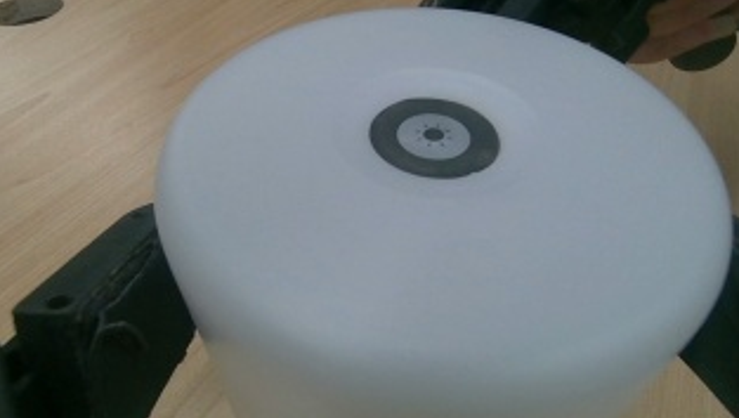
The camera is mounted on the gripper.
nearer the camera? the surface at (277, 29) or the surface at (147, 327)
the surface at (147, 327)
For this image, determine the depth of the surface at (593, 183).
around 6.1 cm
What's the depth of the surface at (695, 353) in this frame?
around 7.5 cm
